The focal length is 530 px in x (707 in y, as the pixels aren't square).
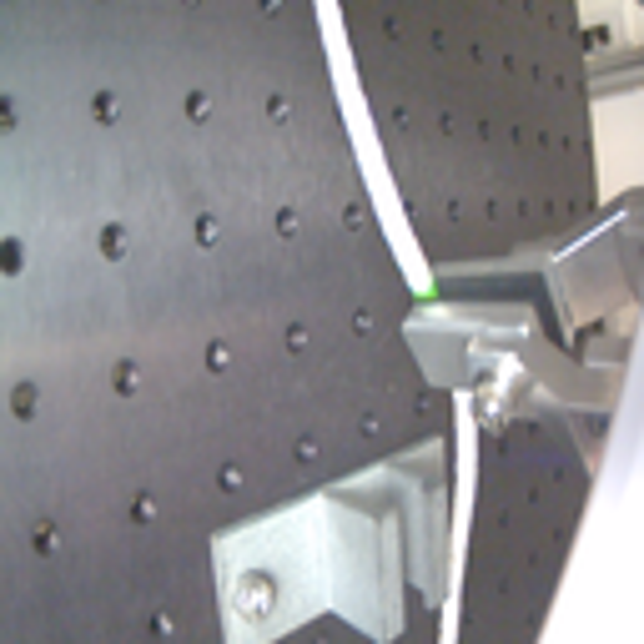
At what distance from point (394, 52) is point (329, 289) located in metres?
0.069

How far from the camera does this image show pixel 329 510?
149 mm

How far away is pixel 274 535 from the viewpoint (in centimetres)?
14.3

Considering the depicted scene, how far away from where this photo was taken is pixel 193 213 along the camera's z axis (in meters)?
0.131

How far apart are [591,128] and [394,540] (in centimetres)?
22.4

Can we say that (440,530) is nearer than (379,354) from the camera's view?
Yes

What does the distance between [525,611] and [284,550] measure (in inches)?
5.92

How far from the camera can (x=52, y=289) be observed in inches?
4.34

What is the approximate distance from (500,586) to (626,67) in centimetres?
60.5

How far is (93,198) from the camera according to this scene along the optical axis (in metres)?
0.116

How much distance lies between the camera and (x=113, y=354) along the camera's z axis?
119 millimetres

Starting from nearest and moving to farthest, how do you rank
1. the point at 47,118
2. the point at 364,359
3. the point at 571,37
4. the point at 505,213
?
the point at 47,118
the point at 364,359
the point at 505,213
the point at 571,37

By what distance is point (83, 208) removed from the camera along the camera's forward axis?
114mm

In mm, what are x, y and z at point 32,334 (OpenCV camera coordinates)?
(-64, 2, 108)

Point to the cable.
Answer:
(379,178)

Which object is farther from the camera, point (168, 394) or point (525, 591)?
point (525, 591)

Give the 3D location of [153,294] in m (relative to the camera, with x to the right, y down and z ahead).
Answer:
(-0.040, -0.005, 0.125)

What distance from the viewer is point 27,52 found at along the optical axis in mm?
105

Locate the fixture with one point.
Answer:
[314,550]
